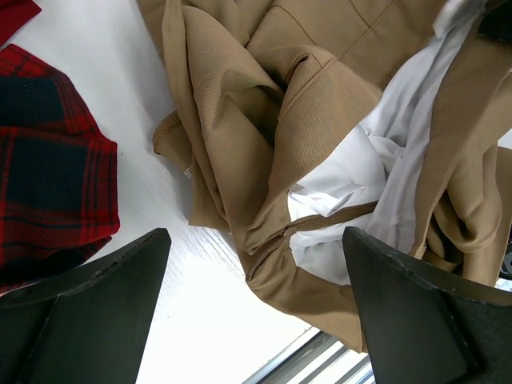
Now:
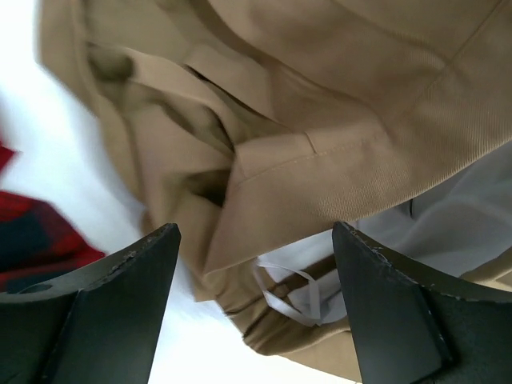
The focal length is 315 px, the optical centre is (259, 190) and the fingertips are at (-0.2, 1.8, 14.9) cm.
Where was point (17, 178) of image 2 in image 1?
[34, 36]
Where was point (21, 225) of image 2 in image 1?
[36, 86]
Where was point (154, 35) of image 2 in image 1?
out of view
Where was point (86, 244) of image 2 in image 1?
[98, 129]
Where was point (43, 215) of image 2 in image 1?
[59, 85]
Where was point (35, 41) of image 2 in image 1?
out of view
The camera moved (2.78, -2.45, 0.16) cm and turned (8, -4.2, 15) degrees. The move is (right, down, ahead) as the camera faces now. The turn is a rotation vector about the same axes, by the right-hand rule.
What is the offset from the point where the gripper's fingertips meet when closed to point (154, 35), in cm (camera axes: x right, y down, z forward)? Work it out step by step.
In image 1: out of view, so can't triangulate
Depth by eye ≈ 25.0 cm
Right of the camera ≈ -8.5 cm
Down from the camera ≈ -12.3 cm
From the fingertips = (right, down, depth) − fingertips = (-8.5, -12.3, 25.0) − (-0.2, 1.8, 14.9) = (-8.3, -14.1, 10.1) cm
Would the fingertips close on that exact spot? no
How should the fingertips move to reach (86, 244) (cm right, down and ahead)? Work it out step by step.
In image 1: (98, 129)
Lens distortion: small
Without the rotation = (98, 129) rotated by (-8, 4.2, -15) degrees = (123, 213)
Parallax in x = 123 − 86 = 37 px
Pixels from centre = 123 − 259 = -136 px
Depth = (focal length × move right − pixels from centre × move ahead) / parallax = (315 × 2.78 − (-136) × 0.16) / 37 = (875.7 − (-21.76)) / 37 = 897.46 / 37 = 24.3 cm
Right of the camera ≈ -13.5 cm
Down from the camera ≈ 4.3 cm
From the fingertips = (right, down, depth) − fingertips = (-13.5, 4.3, 24.3) − (-0.2, 1.8, 14.9) = (-13.3, 2.5, 9.4) cm
Would the fingertips close on that exact spot? no
